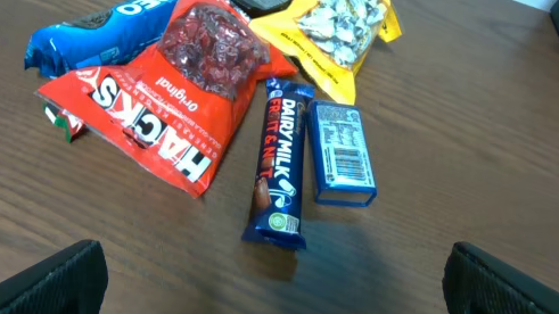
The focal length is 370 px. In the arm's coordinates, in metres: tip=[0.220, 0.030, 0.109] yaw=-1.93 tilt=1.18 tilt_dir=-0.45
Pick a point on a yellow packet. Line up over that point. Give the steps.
Yellow packet: pixel (323, 31)
Where the gripper would land: below the image
Offset right in the image ≈ 0.059 m
Offset up in the image ≈ 0.228 m
Image right, in the arm's axes = (cos(yaw), sin(yaw)) = (cos(-1.93), sin(-1.93)) = (-0.352, -0.936)
Image up, in the arm's axes = (-sin(yaw), cos(yaw)) = (0.936, -0.352)
Move = offset right × image right + offset up × image up = 0.059 × (-0.352, -0.936) + 0.228 × (0.936, -0.352) = (0.193, -0.135) m
Target = tip + move = (0.220, 0.030) + (0.193, -0.135) = (0.413, -0.105) m
Length of the move = √(0.193² + (-0.135)²) = 0.236 m
Lined up before the move (within 0.02 m)? 0.236 ≥ 0.02, so no
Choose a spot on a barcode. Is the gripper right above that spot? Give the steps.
Barcode: pixel (350, 163)
Where the gripper would land: below the image
Offset right in the image ≈ 0.075 m
Offset up in the image ≈ 0.111 m
Image right, in the arm's axes = (cos(yaw), sin(yaw)) = (cos(-1.93), sin(-1.93)) = (-0.352, -0.936)
Image up, in the arm's axes = (-sin(yaw), cos(yaw)) = (0.936, -0.352)
Move = offset right × image right + offset up × image up = 0.075 × (-0.352, -0.936) + 0.111 × (0.936, -0.352) = (0.077, -0.109) m
Target = tip + move = (0.220, 0.030) + (0.077, -0.109) = (0.297, -0.079) m
Length of the move = √(0.077² + (-0.109)²) = 0.133 m
Lined up (within 0.02 m)? 0.133 ≥ 0.02, so no
